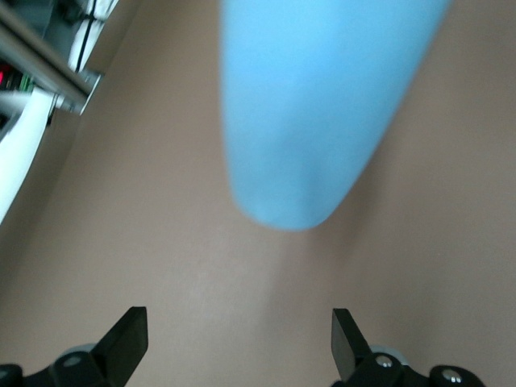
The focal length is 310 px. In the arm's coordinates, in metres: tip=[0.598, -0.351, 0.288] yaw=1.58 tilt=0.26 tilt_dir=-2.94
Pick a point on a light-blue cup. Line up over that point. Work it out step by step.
Light-blue cup: pixel (318, 72)
Going straight down, the gripper lands at: (265, 273)
Gap right in the picture ≈ 0.044 m
Gap up in the picture ≈ 0.124 m
Picture right, in the arm's axes = (cos(yaw), sin(yaw)) = (cos(1.58), sin(1.58)) = (-0.009, 1.000)
Picture up, in the arm's axes = (-sin(yaw), cos(yaw)) = (-1.000, -0.009)
Move = gap right * picture right + gap up * picture up = 0.044 * (-0.009, 1.000) + 0.124 * (-1.000, -0.009) = (-0.124, 0.043) m
Target = tip + move = (0.598, -0.351) + (-0.124, 0.043) = (0.474, -0.308) m
Distance to move = sqrt((-0.124)^2 + 0.043^2) = 0.131 m
Lined up before the move (within 0.02 m)? 0.131 >= 0.02, so no
